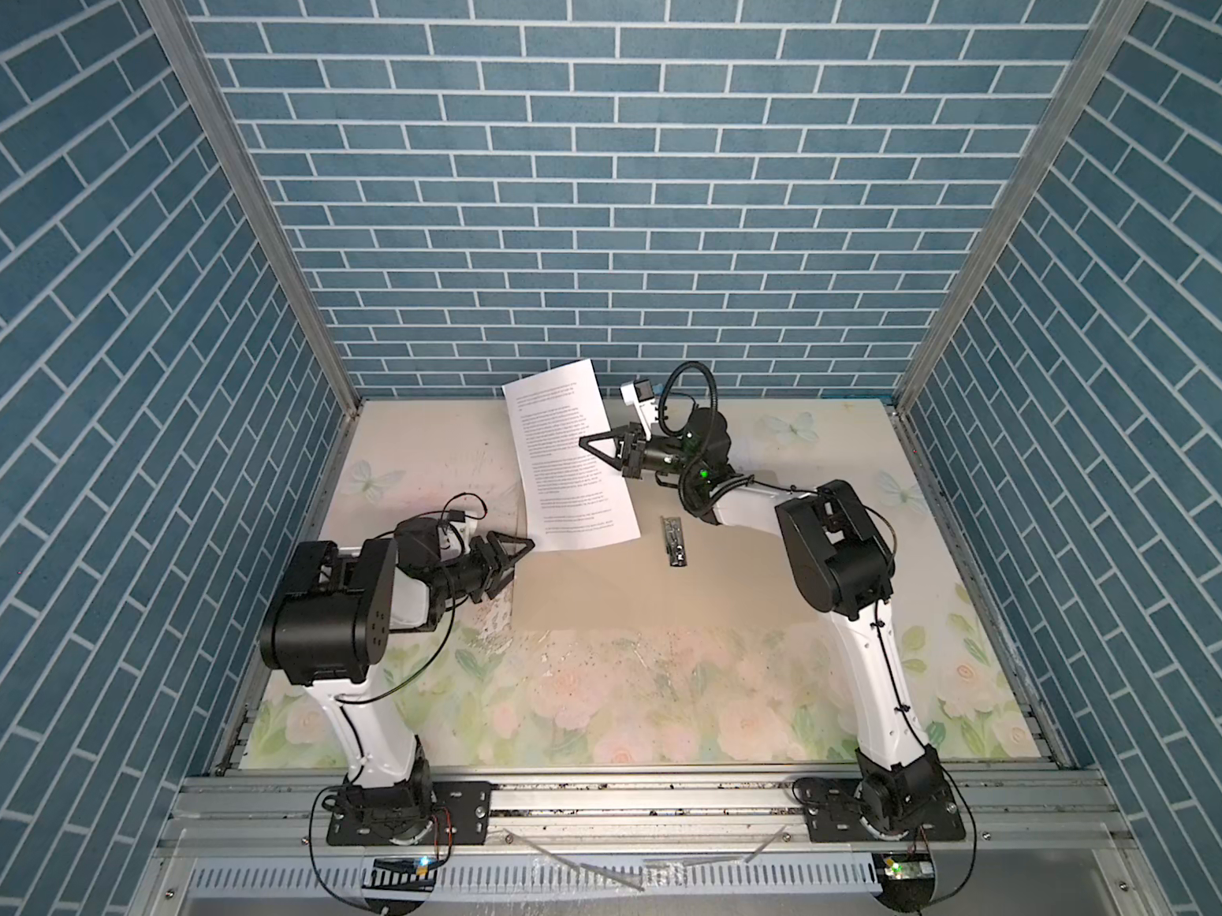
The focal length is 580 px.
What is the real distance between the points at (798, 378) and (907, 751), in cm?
77.9
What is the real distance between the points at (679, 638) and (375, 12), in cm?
96.8
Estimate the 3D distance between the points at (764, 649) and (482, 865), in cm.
48.3
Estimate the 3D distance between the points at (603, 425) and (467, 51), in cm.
54.6
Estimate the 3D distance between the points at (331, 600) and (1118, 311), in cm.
99.6
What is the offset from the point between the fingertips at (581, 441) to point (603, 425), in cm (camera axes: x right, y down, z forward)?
3.5, -2.5, -0.7
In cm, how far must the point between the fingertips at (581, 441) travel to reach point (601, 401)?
7.1
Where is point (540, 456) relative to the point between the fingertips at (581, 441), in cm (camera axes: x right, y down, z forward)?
-7.0, 2.4, 5.0
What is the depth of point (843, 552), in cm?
63.6
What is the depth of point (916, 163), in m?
0.902
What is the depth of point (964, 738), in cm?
82.1
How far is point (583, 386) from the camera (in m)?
0.898
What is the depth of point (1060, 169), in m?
0.862
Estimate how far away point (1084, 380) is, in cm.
81.1
